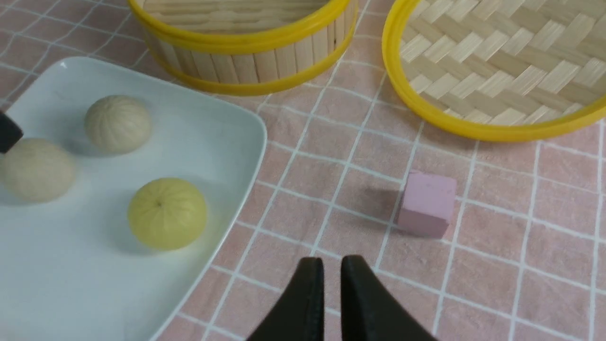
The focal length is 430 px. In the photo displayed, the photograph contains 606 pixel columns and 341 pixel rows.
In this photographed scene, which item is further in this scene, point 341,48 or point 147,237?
point 341,48

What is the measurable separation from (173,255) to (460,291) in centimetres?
21.1

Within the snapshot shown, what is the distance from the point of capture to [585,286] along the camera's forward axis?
30.0 cm

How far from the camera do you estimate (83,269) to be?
324 millimetres

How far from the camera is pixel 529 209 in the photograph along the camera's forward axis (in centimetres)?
33.1

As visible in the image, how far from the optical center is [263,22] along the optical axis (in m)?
0.42

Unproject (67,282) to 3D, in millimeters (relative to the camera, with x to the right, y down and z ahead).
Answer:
(-181, 77, 319)

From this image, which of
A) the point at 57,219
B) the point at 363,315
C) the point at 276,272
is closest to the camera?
the point at 363,315

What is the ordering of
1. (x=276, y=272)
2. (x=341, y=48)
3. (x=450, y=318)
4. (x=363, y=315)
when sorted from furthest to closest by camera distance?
1. (x=341, y=48)
2. (x=276, y=272)
3. (x=450, y=318)
4. (x=363, y=315)

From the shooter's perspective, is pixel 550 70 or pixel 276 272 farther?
pixel 550 70

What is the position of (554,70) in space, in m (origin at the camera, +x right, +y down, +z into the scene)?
(0.206, -0.092, 0.366)

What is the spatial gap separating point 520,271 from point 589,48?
0.20 metres

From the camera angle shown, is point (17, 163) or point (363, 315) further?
point (17, 163)

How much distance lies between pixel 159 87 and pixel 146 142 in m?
0.06

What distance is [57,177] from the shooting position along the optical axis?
0.35 meters

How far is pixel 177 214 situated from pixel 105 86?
7.34 inches

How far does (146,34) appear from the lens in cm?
40.7

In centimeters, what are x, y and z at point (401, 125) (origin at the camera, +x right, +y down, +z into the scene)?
(8.0, -4.7, 38.1)

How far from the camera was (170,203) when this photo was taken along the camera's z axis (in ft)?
1.00

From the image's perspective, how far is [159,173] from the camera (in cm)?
36.3

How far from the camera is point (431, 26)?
1.402 feet

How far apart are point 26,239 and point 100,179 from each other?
0.07 m

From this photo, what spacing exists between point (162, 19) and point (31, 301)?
0.28 metres
